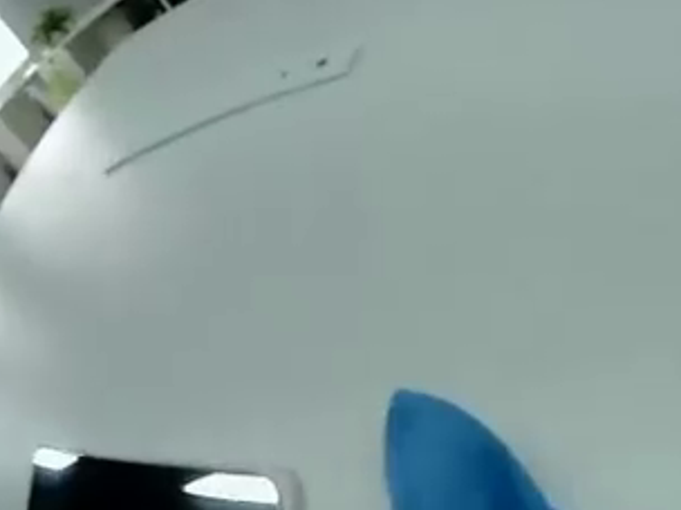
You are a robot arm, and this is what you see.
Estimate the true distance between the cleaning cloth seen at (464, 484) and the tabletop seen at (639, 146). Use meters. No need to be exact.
~0.20 m
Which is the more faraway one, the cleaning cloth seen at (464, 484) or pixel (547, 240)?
pixel (547, 240)
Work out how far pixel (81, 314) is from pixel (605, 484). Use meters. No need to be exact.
~0.37 m
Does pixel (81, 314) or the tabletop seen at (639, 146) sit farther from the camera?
pixel (81, 314)
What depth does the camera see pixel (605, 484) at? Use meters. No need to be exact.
~0.13 m
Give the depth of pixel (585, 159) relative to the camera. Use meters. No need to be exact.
~0.21 m
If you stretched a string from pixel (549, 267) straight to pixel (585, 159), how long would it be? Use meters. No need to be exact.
~0.07 m
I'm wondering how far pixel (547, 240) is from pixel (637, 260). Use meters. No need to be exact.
~0.04 m
